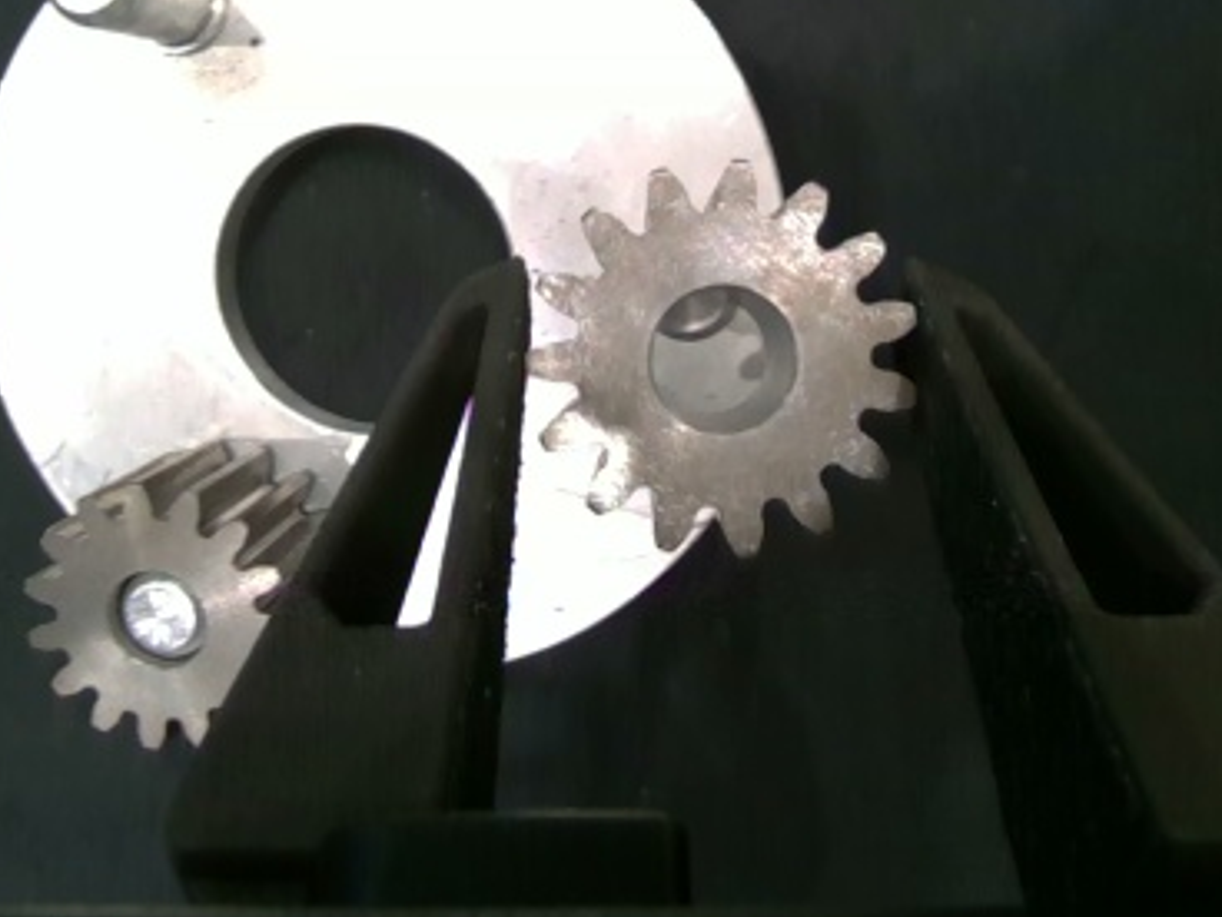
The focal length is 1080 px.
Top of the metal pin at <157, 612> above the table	34 millimeters
